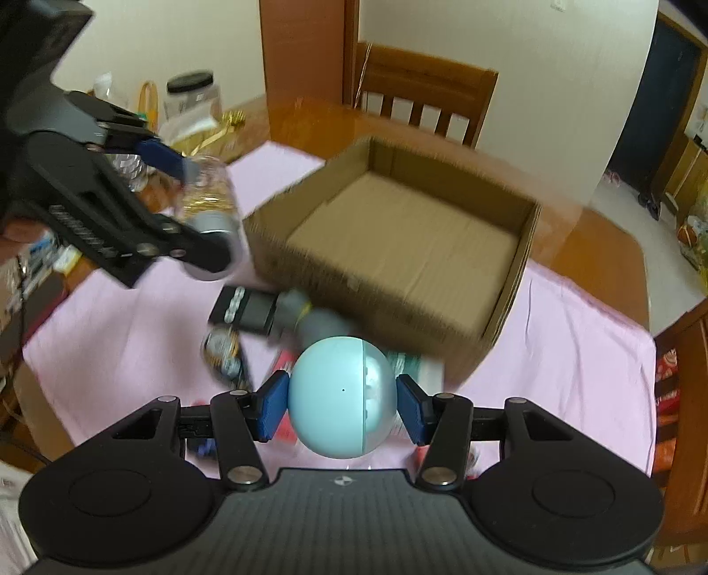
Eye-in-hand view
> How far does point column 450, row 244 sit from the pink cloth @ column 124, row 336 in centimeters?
Roughly 40.1 cm.
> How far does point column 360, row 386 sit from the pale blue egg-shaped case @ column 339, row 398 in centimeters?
Roughly 0.9 cm.
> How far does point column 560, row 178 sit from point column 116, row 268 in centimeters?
Roughly 228.2 cm.
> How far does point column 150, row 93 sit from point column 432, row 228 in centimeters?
Roughly 122.0 cm.
